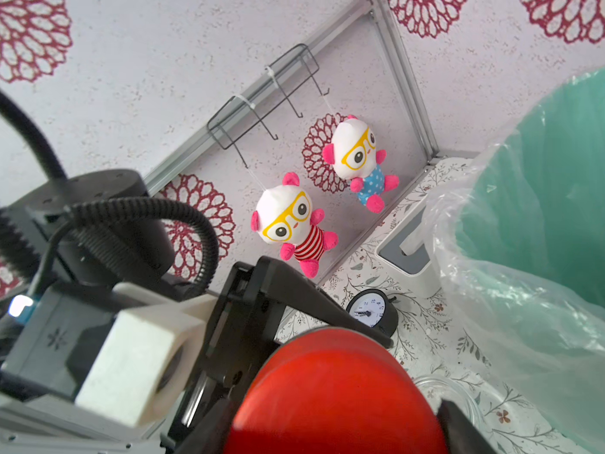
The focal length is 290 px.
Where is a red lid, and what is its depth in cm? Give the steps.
Pixel: (336, 447)
Edges: (233, 423), (438, 423)
Apparent span = 438 - 233 = 205 px
Real span ≈ 5.5 cm
Depth = focal length · real span / apparent span = 290 · 5.5 / 205 = 7.8 cm
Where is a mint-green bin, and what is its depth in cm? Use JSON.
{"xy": [592, 242], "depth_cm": 29.0}
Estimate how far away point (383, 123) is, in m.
0.725
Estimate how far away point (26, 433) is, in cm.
30.8
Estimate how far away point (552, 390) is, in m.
0.162
